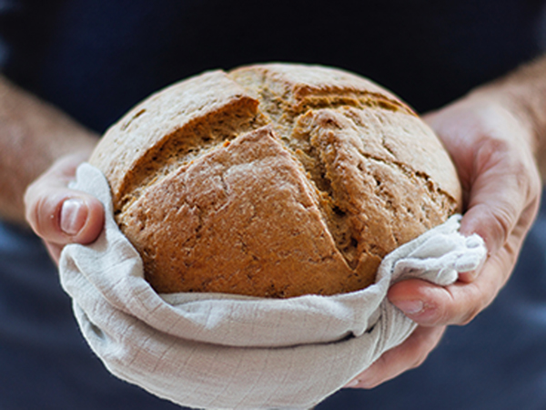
Operator: From where this photo was taken, how far away is the round sourdough bread at [272, 181]? Round it.
Robot: approx. 0.36m
Operator: How big is the round sourdough bread at [272, 181] along its longest side? Round it.
Robot: approx. 0.20m
